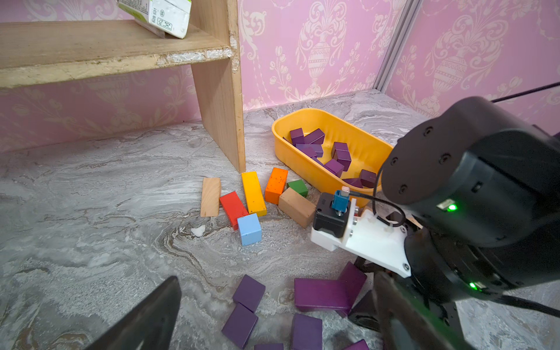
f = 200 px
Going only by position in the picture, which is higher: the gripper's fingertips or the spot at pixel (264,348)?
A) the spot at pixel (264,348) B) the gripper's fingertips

B

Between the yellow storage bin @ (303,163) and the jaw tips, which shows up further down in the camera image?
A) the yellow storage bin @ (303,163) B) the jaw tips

B

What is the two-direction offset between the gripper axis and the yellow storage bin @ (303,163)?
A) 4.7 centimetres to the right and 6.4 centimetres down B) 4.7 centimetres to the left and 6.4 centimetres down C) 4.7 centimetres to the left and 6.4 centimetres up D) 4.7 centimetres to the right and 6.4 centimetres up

A

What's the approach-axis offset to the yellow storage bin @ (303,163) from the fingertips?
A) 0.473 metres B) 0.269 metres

B

